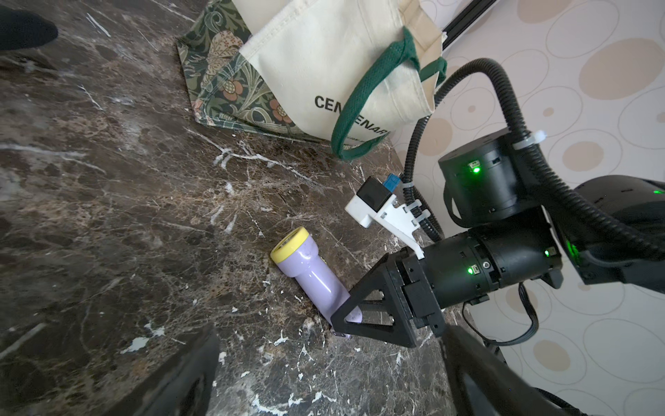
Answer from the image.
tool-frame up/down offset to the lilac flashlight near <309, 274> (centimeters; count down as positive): 7.8
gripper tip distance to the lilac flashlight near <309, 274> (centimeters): 14.6
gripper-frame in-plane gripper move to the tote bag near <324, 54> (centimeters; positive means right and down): -0.4, -11.0
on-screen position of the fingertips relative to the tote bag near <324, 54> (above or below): below
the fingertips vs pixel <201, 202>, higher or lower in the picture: lower
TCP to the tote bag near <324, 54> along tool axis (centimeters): 20.1
